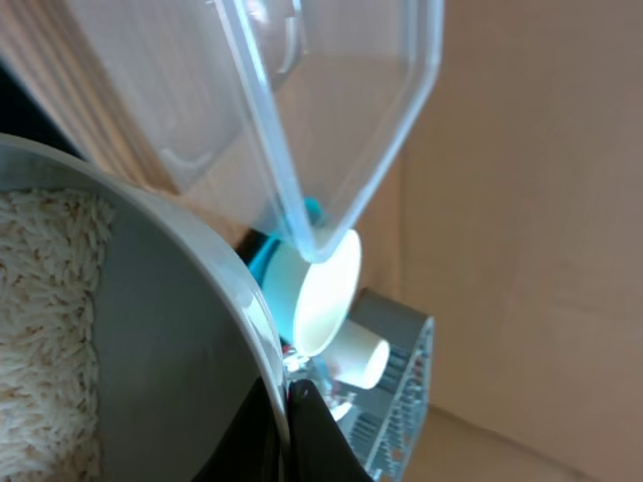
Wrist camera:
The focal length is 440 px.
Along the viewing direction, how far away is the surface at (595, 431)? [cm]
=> 97.2 cm
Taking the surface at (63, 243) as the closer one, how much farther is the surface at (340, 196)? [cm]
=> 15.8 cm
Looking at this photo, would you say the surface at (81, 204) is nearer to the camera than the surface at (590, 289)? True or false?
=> true
